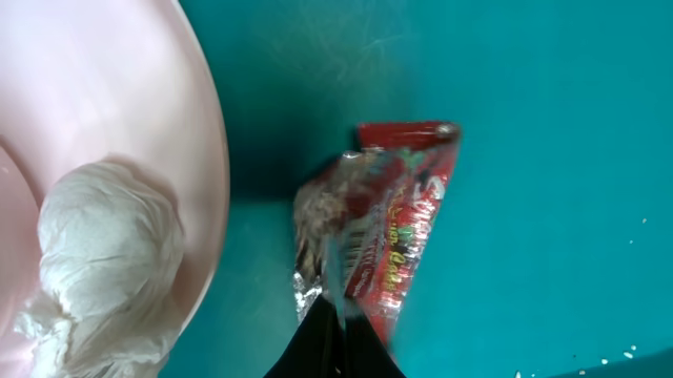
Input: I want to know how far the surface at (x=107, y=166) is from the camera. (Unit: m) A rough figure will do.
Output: 0.11 m
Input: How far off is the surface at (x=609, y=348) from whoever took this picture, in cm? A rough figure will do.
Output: 17 cm
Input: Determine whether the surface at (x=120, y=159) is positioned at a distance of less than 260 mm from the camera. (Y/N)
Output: Y
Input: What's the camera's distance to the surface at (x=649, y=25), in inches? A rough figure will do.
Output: 5 in
